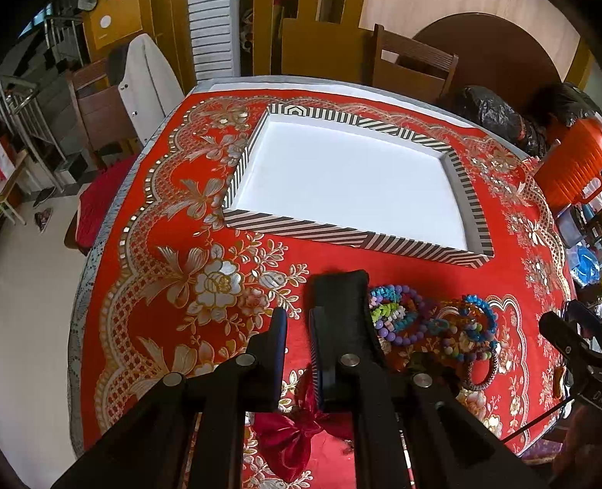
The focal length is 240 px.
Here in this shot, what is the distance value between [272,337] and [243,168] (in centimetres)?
22.9

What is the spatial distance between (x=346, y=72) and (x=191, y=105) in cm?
71.0

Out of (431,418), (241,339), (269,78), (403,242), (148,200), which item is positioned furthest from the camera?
(269,78)

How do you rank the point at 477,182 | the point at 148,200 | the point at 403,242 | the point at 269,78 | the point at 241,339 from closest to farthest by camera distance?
the point at 241,339 → the point at 403,242 → the point at 148,200 → the point at 477,182 → the point at 269,78

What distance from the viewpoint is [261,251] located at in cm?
24.3

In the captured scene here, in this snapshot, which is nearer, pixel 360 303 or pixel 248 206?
pixel 360 303

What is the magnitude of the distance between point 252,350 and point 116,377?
20.8cm

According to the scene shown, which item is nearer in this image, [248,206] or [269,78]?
[248,206]

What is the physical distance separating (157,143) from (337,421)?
1.487ft

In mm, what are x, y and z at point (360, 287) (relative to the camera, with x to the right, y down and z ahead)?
(55, 39, 210)

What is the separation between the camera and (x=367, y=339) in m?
0.187

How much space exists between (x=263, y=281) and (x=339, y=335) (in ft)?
0.293

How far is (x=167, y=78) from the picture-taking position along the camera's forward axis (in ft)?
1.976

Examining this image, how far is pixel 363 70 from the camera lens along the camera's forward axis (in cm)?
76.2

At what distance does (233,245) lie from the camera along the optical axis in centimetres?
24.4

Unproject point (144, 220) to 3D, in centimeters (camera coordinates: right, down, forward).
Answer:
(-19.6, -3.2, 24.9)

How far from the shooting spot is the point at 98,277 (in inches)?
8.09

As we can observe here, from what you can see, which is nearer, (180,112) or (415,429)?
(415,429)

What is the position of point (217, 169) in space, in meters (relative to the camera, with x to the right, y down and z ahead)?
(-0.114, -0.102, 0.298)

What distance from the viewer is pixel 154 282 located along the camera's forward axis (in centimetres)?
21.3

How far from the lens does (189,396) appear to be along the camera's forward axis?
0.060 m

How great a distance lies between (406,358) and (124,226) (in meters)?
0.361

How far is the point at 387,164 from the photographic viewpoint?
33.3cm
